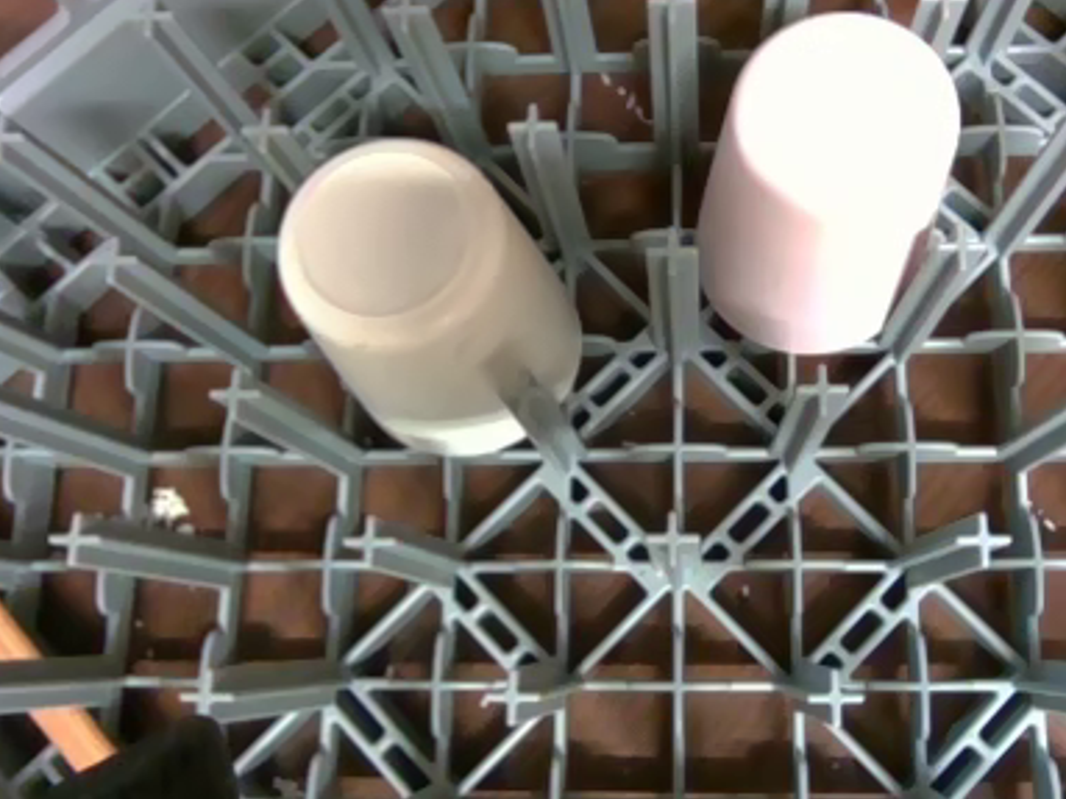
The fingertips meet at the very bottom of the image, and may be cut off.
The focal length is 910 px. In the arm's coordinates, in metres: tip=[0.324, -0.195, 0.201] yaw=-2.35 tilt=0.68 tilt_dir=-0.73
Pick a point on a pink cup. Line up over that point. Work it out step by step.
Pink cup: at (841, 132)
Where the gripper would land: (690, 722)
Gap right in the image ≈ 0.038 m
Gap up in the image ≈ 0.143 m
Image right, in the arm's axes = (cos(yaw), sin(yaw)) = (cos(-2.35), sin(-2.35)) = (-0.703, -0.711)
Image up, in the arm's axes = (-sin(yaw), cos(yaw)) = (0.711, -0.703)
Move = gap right × image right + gap up × image up = 0.038 × (-0.703, -0.711) + 0.143 × (0.711, -0.703) = (0.075, -0.128) m
Goal = tip + move = (0.324, -0.195) + (0.075, -0.128) = (0.399, -0.323) m
Length of the move = √(0.075² + (-0.128)²) = 0.148 m
Lined up before moving (within 0.02 m)? 0.148 ≥ 0.02, so no
